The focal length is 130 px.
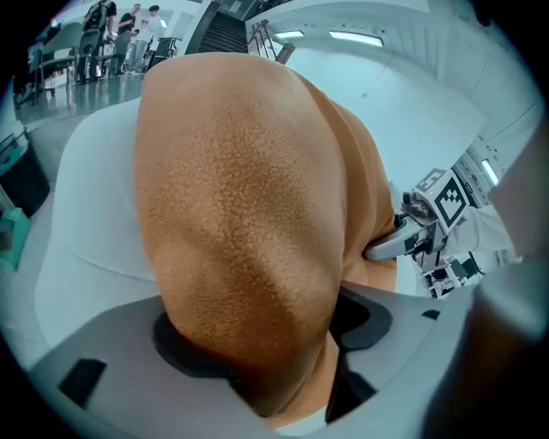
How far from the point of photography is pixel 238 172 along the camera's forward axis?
0.099 metres
